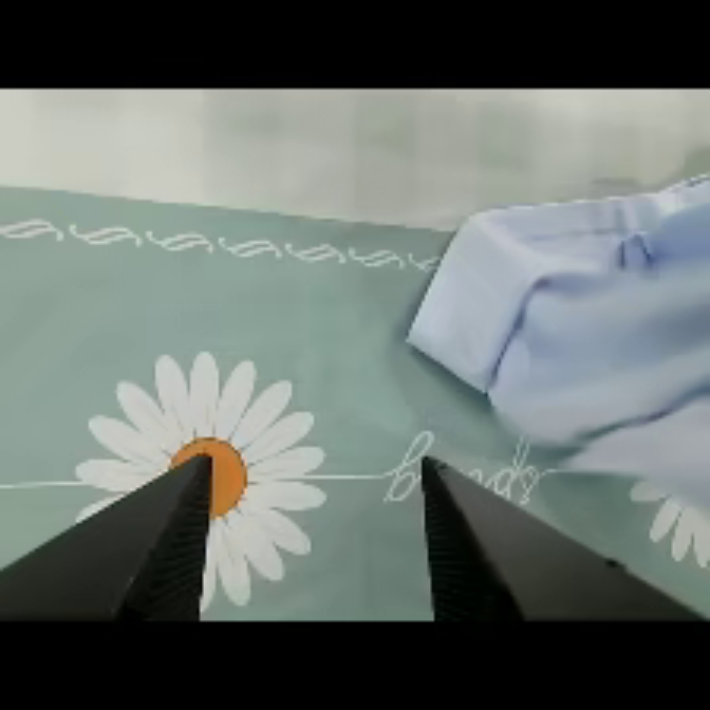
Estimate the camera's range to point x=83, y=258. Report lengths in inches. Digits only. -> 13.6
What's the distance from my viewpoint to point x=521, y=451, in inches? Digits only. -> 16.9
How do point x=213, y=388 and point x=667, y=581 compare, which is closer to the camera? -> point x=213, y=388
